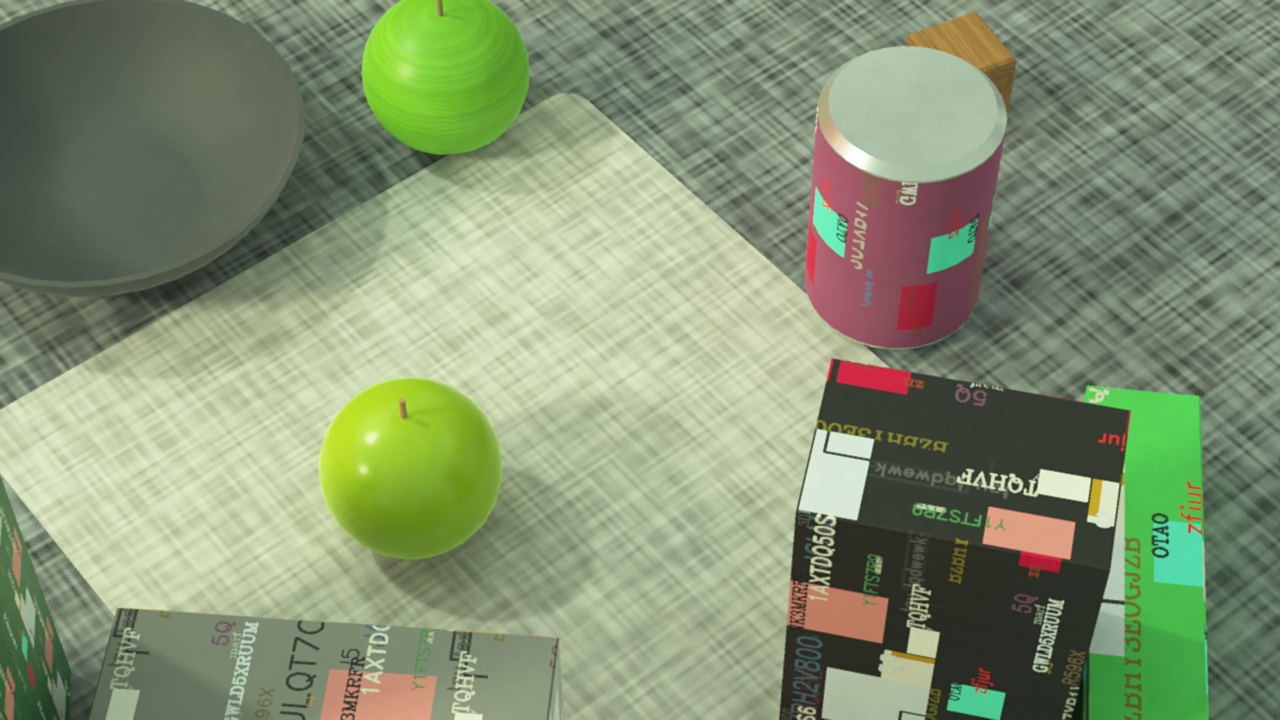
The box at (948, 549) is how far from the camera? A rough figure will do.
Approximately 75cm
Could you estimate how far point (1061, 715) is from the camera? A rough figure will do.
Approximately 81cm
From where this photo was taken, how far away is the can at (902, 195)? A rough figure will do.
Approximately 92cm
